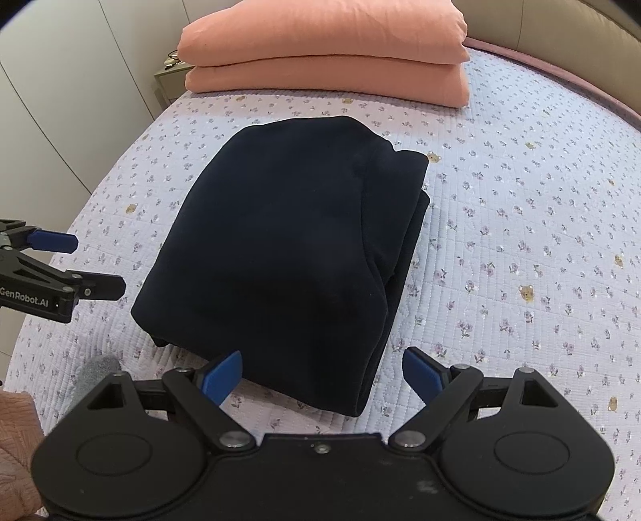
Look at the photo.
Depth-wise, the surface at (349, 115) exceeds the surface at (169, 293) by 21cm.
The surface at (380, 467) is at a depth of 5cm.
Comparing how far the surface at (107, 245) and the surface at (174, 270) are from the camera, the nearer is the surface at (174, 270).
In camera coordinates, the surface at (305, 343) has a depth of 23cm.
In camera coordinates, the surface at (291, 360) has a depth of 23cm.
